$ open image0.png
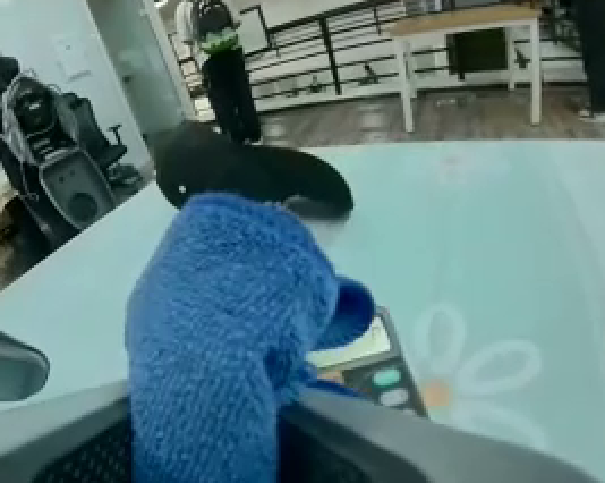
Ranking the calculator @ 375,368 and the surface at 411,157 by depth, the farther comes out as the surface at 411,157.
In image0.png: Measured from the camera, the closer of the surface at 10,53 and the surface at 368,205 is the surface at 368,205.
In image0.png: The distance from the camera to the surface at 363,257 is 0.35 m.
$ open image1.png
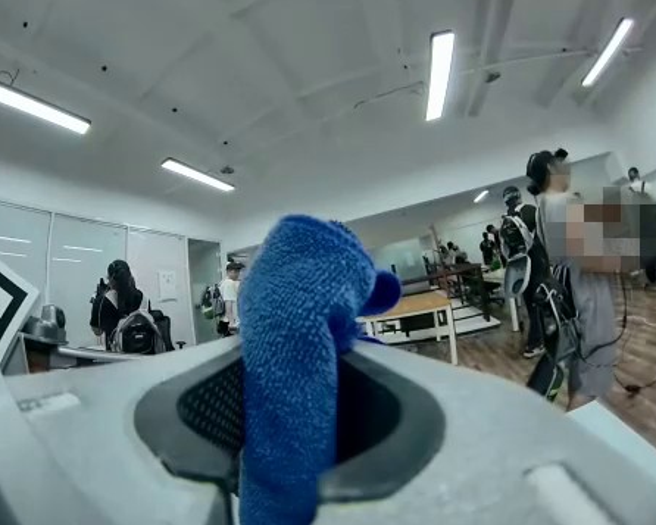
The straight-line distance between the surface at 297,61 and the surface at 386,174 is 2.22 m.
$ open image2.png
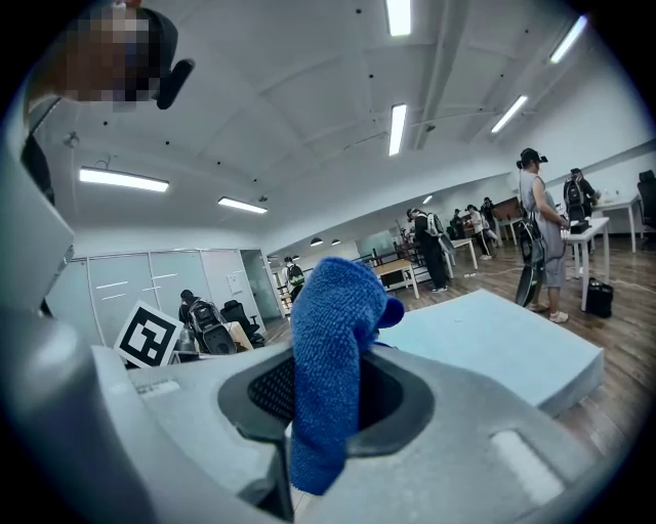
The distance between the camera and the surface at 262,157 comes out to 2.57 m.
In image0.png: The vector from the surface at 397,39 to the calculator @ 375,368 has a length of 2.40 m.
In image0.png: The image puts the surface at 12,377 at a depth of 0.12 m.
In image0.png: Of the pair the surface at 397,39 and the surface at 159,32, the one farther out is the surface at 159,32.
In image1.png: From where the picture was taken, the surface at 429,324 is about 3.73 m away.
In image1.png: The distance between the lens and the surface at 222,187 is 2.83 m.
